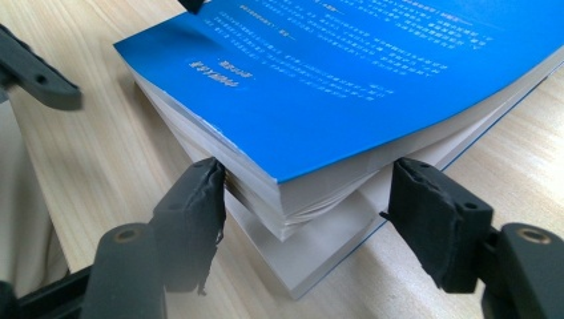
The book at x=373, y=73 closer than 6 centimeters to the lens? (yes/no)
no

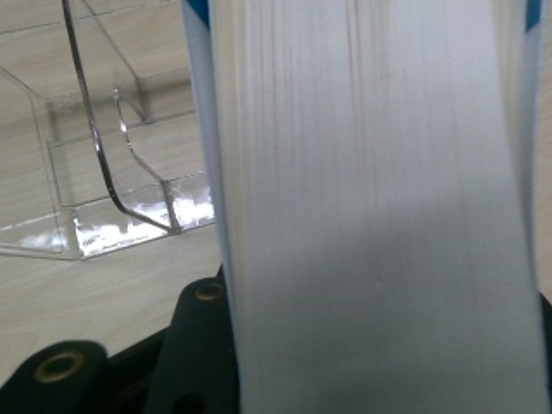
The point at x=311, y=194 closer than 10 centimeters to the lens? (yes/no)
yes

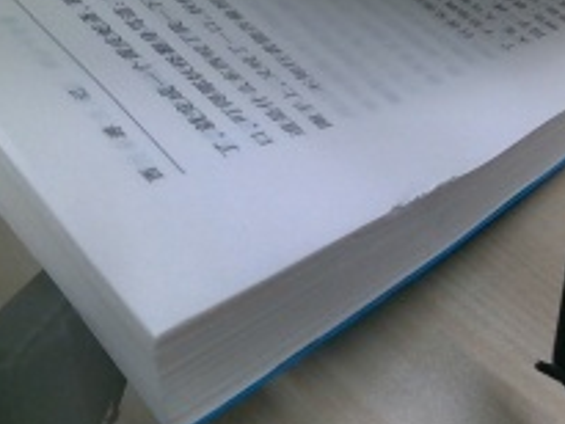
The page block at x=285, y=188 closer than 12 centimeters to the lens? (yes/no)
yes

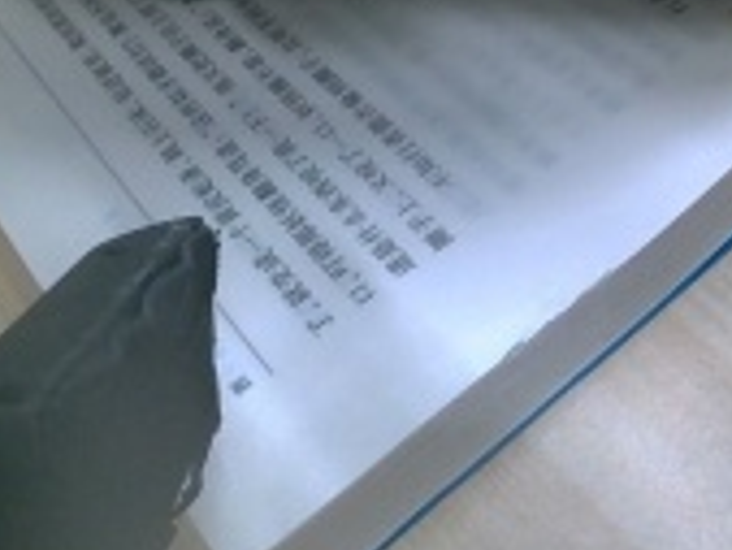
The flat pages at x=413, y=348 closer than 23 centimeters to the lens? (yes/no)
yes

